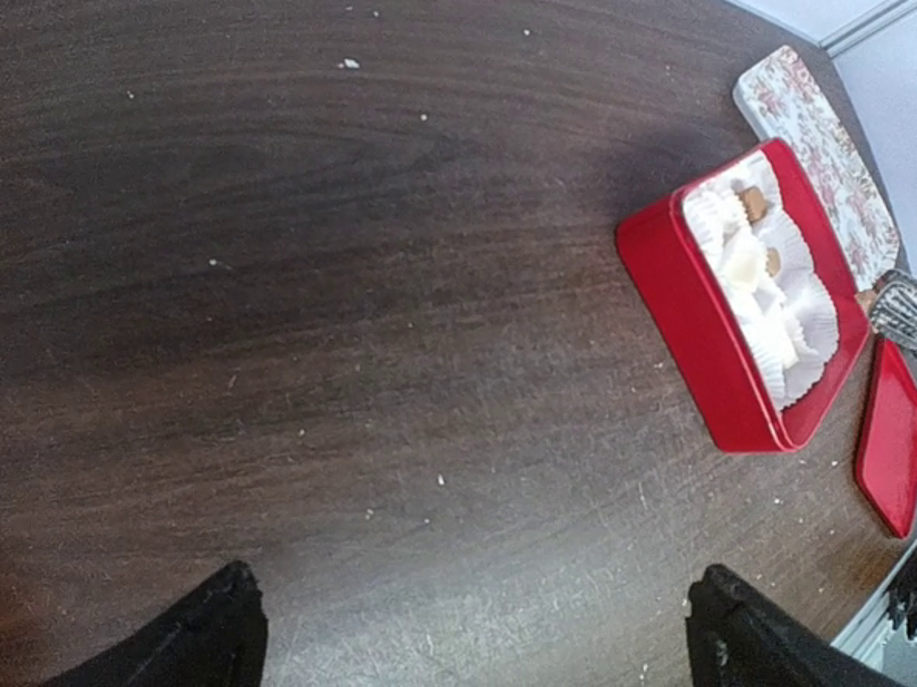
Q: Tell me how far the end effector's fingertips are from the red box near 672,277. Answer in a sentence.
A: The gap between the jaw tips and the red box near 672,277 is about 9.7 in.
